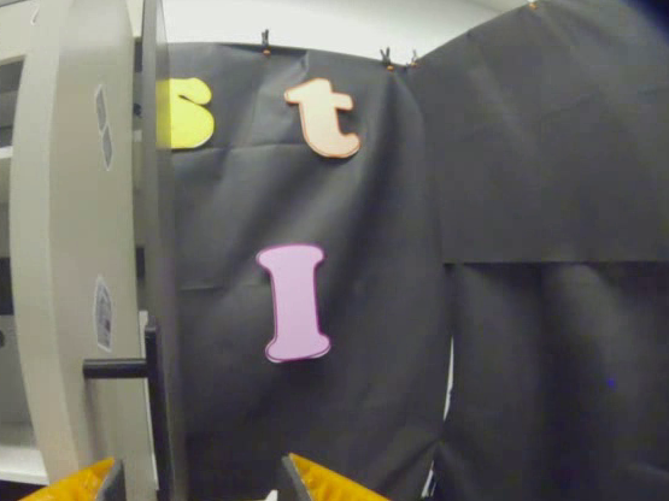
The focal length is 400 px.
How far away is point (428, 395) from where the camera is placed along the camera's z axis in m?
1.06

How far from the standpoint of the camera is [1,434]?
16.57 inches

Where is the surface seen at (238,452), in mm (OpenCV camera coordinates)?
(-221, 597, 864)

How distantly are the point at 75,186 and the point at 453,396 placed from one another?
1.14 meters

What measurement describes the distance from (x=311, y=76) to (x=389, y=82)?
0.25 m

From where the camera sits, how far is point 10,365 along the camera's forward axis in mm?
517

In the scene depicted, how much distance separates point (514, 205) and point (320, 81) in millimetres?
627

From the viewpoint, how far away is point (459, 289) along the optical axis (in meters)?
1.05

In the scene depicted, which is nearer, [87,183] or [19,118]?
[19,118]

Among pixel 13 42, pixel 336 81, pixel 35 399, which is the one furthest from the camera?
pixel 336 81

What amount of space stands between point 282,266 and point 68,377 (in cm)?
81.9

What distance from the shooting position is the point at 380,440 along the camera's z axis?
1.02 meters

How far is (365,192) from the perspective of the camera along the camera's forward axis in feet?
3.33

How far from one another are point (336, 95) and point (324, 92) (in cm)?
3.5

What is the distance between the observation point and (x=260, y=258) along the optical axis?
0.91 meters

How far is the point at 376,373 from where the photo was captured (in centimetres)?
101.1

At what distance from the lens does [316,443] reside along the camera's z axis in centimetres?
94.7

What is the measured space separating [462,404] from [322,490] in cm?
105.3

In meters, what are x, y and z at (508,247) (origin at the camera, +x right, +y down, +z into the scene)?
(0.427, -0.026, 0.879)

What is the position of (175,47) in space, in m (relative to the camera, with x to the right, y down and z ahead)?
(-0.376, -0.684, 0.911)

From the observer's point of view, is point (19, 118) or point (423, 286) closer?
point (19, 118)

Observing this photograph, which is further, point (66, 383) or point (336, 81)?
point (336, 81)

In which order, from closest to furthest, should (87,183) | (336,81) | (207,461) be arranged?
(87,183) → (207,461) → (336,81)
